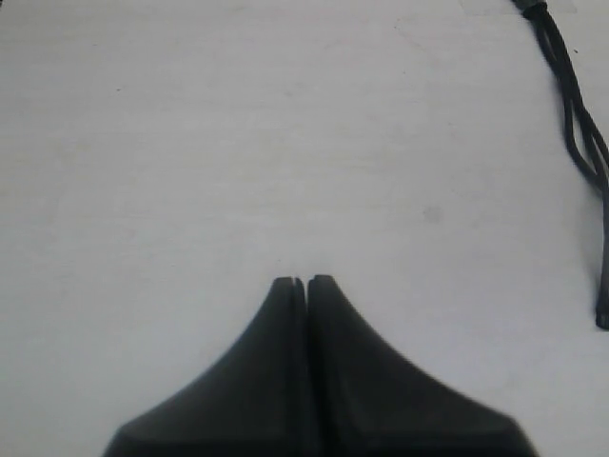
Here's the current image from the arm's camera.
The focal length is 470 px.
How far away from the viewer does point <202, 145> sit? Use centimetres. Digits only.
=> 41.2
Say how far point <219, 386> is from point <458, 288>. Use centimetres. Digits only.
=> 32.7
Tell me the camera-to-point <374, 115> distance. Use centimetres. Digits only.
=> 44.6
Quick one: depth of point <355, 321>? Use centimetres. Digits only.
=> 9.2
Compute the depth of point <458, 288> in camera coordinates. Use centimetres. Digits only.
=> 36.6
